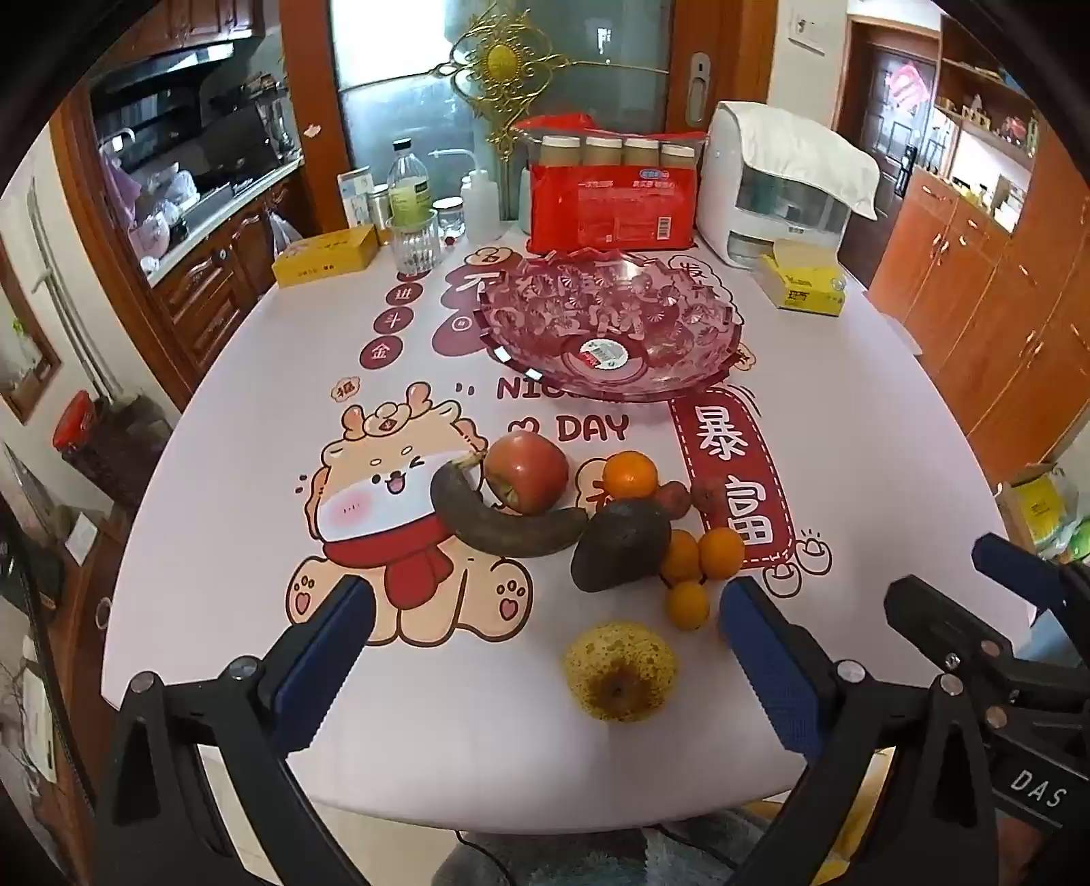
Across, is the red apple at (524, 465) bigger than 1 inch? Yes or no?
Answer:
yes
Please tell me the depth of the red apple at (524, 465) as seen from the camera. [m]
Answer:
0.306 metres
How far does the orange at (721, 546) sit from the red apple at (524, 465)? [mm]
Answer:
160 millimetres
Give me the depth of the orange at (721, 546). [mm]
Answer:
290 millimetres
